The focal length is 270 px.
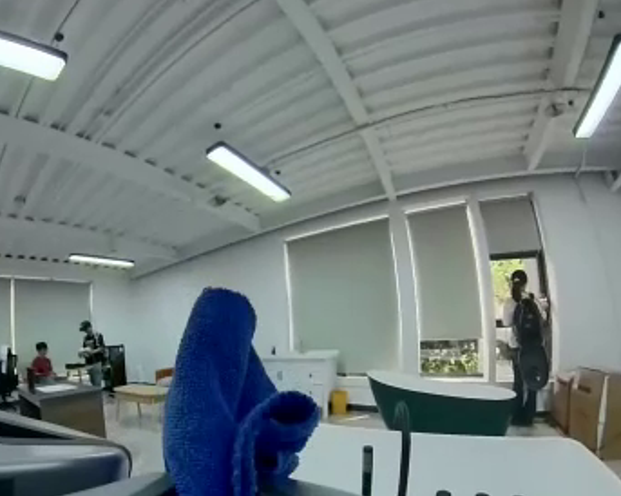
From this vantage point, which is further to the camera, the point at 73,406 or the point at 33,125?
the point at 33,125

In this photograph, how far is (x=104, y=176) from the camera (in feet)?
7.98

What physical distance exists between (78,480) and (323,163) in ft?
10.91

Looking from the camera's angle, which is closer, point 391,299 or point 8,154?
point 8,154

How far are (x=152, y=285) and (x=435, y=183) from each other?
4599mm

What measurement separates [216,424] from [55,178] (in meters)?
3.35

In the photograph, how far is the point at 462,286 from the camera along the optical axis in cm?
342.4

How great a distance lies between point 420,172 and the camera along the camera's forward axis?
11.672ft

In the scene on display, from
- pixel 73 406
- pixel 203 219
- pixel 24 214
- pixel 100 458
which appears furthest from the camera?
pixel 203 219

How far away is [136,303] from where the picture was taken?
14.360 ft

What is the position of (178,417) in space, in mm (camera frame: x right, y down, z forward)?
(-42, 56, 72)

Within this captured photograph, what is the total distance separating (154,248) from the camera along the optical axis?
13.781 feet

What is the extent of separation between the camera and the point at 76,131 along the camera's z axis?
1.79 metres

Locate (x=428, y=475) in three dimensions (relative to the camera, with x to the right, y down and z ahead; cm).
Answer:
(45.6, 69.0, 73.4)

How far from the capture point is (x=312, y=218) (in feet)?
13.73

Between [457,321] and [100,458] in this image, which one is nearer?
[100,458]

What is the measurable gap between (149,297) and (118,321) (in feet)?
2.41

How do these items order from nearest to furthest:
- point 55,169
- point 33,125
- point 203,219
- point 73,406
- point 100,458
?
point 100,458, point 73,406, point 33,125, point 55,169, point 203,219

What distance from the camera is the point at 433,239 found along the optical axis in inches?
144.45

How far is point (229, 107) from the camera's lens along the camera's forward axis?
7.197ft

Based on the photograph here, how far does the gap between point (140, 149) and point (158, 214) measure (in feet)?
4.55

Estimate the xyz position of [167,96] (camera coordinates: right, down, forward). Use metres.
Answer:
(-0.956, -1.207, 1.897)

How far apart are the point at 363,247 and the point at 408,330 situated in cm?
121.7
